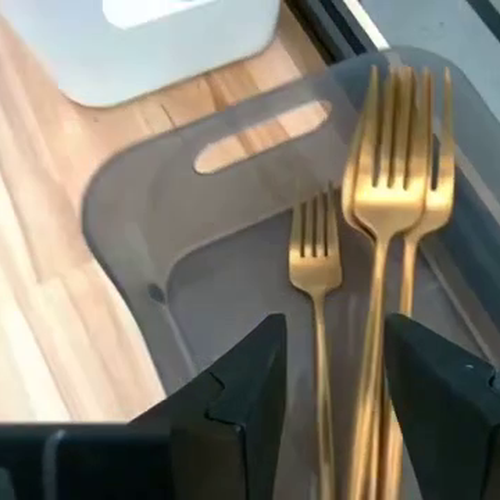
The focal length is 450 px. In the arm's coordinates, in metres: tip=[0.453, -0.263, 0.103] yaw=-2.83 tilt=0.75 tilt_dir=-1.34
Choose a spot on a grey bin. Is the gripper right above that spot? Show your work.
Grey bin: pixel (167, 209)
Spot straight below the gripper: (309, 377)
Gap right in the picture ≈ -0.070 m
Gap up in the picture ≈ 0.078 m
Picture right, in the arm's axes = (cos(yaw), sin(yaw)) = (cos(-2.83), sin(-2.83)) = (-0.952, -0.307)
Picture up, in the arm's axes = (-sin(yaw), cos(yaw)) = (0.307, -0.952)
Move = gap right × picture right + gap up × picture up = -0.070 × (-0.952, -0.307) + 0.078 × (0.307, -0.952) = (0.091, -0.053) m
New position = tip + move = (0.453, -0.263) + (0.091, -0.053) = (0.544, -0.316) m
Length of the move = √(0.091² + (-0.053)²) = 0.105 m
Lined up (within 0.02 m)? 0.105 ≥ 0.02, so no
